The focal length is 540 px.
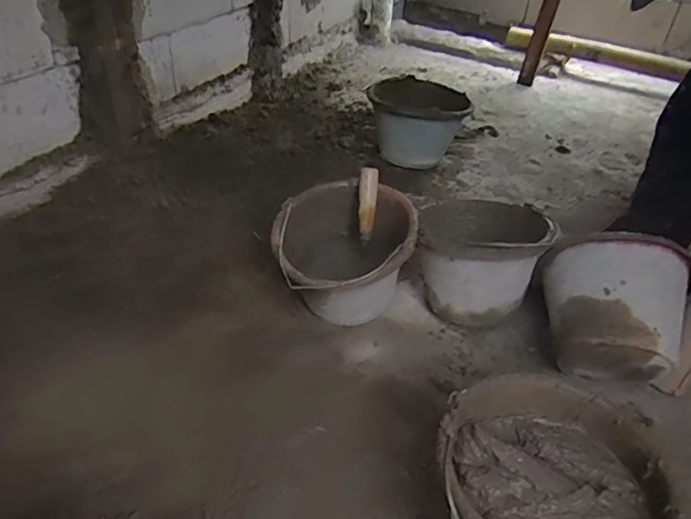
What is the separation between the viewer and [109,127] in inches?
47.32

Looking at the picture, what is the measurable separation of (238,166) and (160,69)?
0.322m

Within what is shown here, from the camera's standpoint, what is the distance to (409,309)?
964 mm

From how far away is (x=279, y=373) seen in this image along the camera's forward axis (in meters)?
0.807

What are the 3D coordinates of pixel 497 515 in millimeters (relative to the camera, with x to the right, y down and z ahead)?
(154, 258, 548)

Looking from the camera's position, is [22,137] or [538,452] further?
[22,137]

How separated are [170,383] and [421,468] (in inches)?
14.39

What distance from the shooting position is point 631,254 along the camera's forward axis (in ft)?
2.438

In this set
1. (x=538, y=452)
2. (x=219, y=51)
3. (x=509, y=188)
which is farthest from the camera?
(x=219, y=51)

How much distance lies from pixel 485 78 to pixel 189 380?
1.812 metres

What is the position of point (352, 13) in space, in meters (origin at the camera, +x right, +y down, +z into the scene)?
(0.029, -1.011, 2.231)

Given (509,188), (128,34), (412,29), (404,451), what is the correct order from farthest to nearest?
(412,29), (509,188), (128,34), (404,451)

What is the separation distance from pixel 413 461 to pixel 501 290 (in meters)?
0.292

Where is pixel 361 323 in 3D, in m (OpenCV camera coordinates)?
(0.027, 0.106, 0.904)

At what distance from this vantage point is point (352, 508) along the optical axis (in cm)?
67.2

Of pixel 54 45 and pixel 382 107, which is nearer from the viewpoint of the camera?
pixel 54 45

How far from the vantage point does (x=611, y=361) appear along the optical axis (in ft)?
2.496

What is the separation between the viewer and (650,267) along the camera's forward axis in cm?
74.7

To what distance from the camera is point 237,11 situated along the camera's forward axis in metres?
1.529

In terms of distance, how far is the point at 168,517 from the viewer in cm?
62.5

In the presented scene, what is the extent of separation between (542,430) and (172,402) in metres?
0.484

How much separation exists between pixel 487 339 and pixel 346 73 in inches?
53.91
